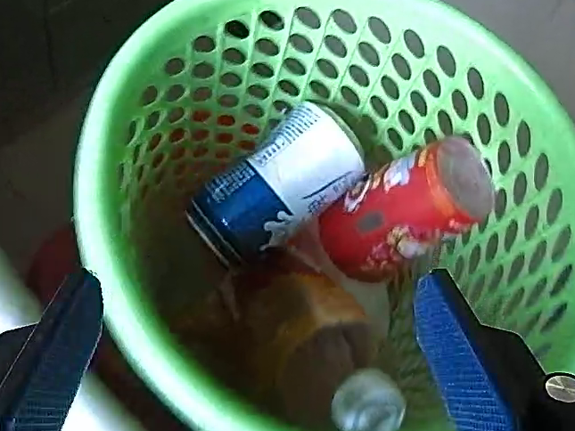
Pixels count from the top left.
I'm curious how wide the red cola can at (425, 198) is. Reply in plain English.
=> The red cola can at (425, 198) measures 2.4 inches across.
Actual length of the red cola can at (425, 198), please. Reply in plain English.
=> The estimated length of the red cola can at (425, 198) is 4.7 inches.
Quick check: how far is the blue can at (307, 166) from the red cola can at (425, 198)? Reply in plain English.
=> The Euclidean distance from the blue can at (307, 166) to the red cola can at (425, 198) measures 2.9 inches.
